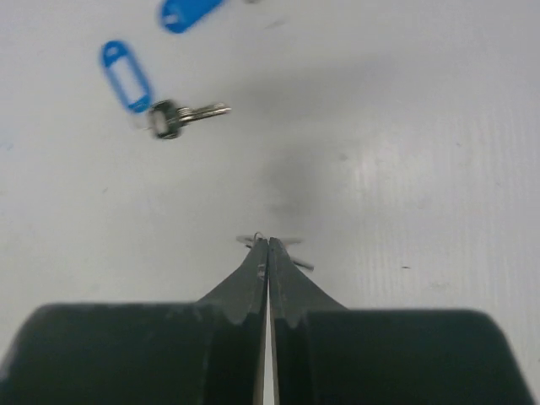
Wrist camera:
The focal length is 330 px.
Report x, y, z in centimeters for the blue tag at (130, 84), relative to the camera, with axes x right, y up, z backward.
(-9.4, 8.1, -21.8)
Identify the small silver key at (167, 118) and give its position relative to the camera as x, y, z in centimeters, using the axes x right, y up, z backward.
(-6.9, 5.9, -21.9)
